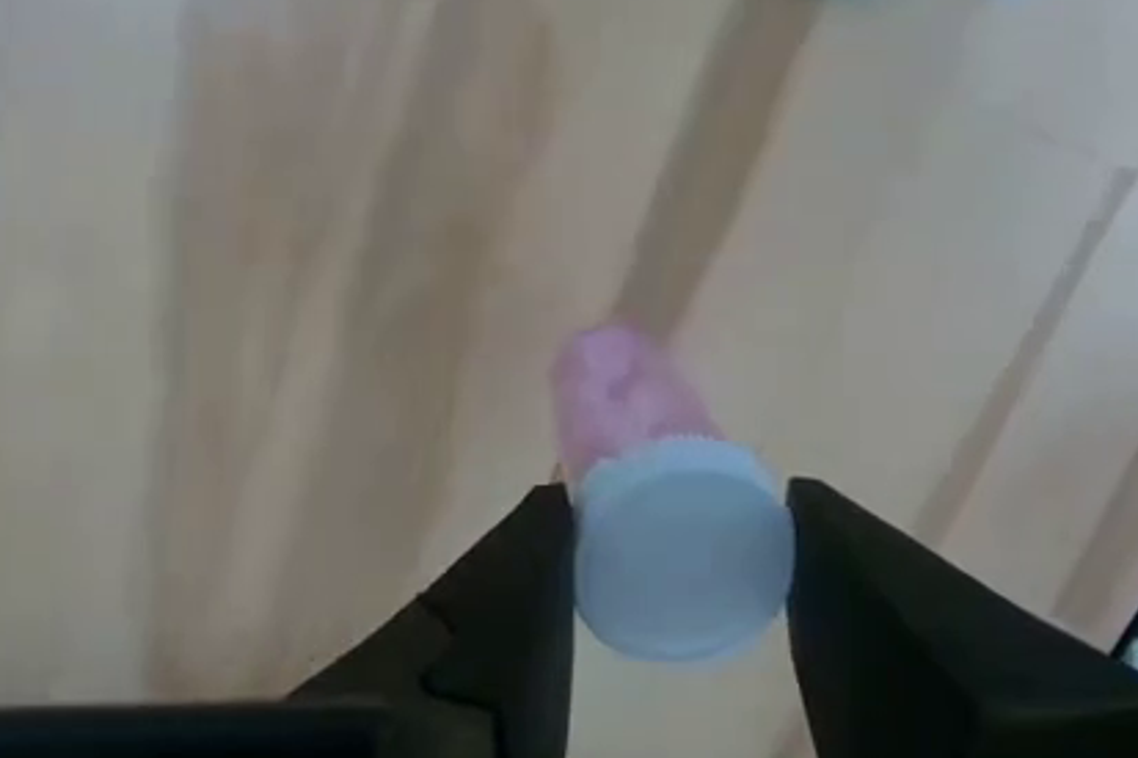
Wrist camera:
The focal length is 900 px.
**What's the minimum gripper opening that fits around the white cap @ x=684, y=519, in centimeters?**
2.3 cm

